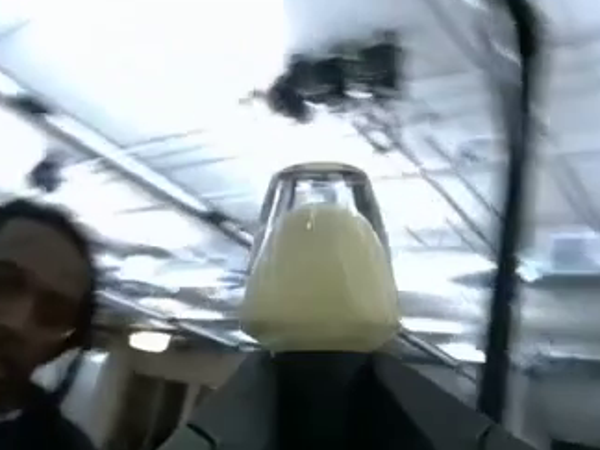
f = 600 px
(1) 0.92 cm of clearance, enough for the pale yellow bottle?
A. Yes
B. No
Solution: B. No
